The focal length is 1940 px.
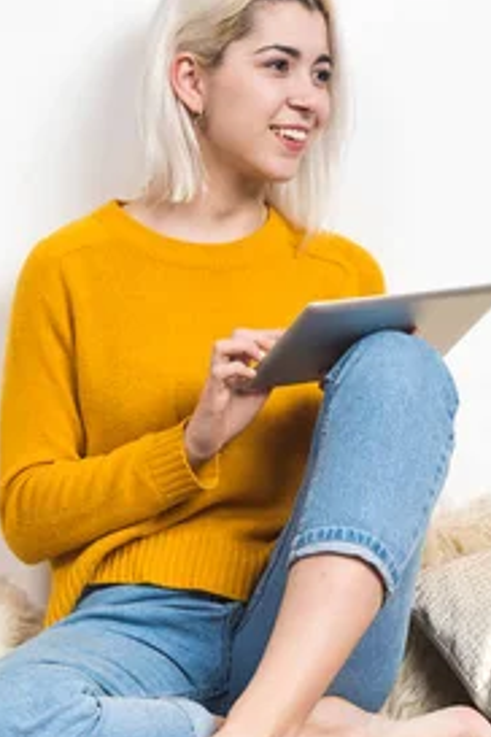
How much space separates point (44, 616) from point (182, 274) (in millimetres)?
425

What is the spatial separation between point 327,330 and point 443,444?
164 mm

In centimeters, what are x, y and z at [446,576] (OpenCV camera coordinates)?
(23, 23, 219)

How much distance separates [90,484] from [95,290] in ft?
0.78

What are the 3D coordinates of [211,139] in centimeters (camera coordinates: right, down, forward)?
(-4, -25, 214)

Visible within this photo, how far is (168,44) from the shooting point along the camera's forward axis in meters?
2.14

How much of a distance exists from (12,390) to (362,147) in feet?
1.89

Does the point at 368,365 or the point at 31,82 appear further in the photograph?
the point at 31,82

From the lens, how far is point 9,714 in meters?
1.70

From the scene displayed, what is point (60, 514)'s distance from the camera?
6.53 feet

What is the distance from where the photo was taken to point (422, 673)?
225 cm

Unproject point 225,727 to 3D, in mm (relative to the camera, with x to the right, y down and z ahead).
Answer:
(-18, 311, 1692)

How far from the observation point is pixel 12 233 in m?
2.34

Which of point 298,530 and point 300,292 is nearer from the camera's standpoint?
point 298,530

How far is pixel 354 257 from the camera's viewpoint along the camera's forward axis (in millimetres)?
2237

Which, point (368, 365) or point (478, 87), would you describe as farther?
point (478, 87)

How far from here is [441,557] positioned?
224 centimetres

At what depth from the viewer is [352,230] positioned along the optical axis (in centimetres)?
241

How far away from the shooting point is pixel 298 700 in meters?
1.70

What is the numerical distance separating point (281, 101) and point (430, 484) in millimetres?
497

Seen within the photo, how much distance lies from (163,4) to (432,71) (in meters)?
0.41
